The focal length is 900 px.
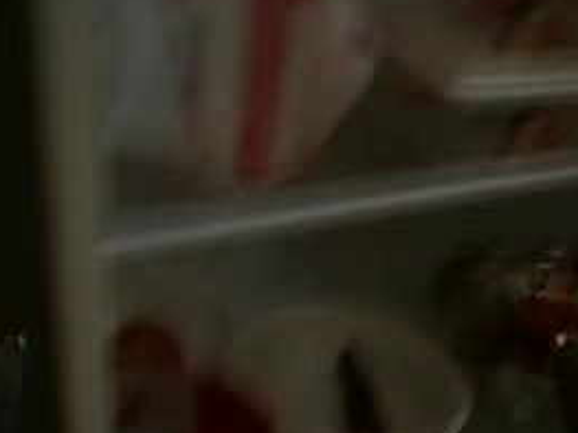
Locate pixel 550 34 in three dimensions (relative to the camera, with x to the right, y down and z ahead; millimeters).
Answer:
(125, -88, 440)

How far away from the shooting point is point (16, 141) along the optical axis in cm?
21.3

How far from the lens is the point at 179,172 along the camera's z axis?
0.418 meters

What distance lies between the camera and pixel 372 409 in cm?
61.1

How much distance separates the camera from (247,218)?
406 mm

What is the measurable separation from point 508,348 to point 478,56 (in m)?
0.293

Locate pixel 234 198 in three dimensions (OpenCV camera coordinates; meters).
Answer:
(-0.027, -0.008, 0.423)

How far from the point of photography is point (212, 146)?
1.357 feet

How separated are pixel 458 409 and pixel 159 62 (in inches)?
12.68

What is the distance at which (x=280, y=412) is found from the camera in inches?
23.01

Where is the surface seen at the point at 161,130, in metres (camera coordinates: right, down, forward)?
(-0.058, -0.039, 0.401)

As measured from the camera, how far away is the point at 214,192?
427 mm

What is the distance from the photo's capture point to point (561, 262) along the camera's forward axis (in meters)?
0.679

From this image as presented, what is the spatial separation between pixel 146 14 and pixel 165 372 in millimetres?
250

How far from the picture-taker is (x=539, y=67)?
0.445 meters
